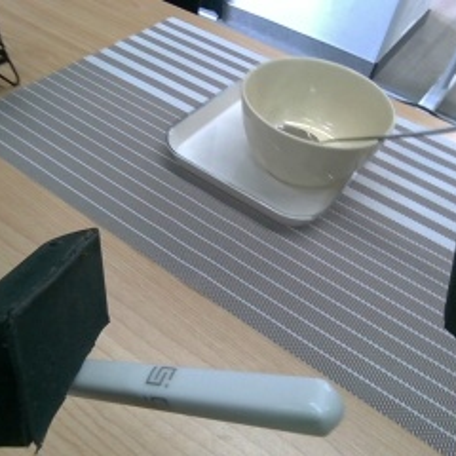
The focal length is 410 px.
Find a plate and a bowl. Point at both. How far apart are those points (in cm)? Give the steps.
Plate: pixel (208, 141), depth ≈ 37.2 cm
Bowl: pixel (304, 92), depth ≈ 36.7 cm
Offset in the image plane ≈ 9.7 cm
Depth offset = 37.2 − 36.7 = 0.5 cm
Distance = √(offset in the image plane² + depth offset²) = √(9.7² + 0.5²) = 9.7 cm
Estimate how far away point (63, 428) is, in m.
0.21
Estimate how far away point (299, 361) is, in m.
0.25
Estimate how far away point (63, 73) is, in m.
0.42
